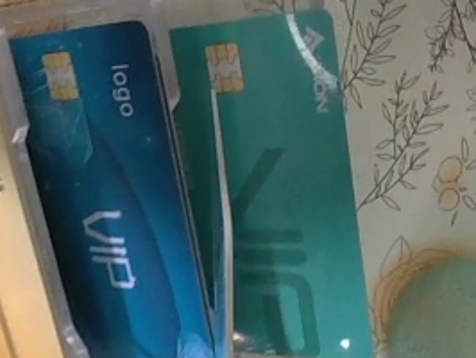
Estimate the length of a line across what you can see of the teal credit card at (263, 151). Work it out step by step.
True size ~ 8.3 cm
Opposite edges: (247, 20), (289, 355)
Apparent size = sqrt((289 - 247)**2 + (355 - 20)**2) = 338 px
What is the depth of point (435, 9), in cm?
22.3
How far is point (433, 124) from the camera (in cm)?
23.3
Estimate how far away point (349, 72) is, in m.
0.221
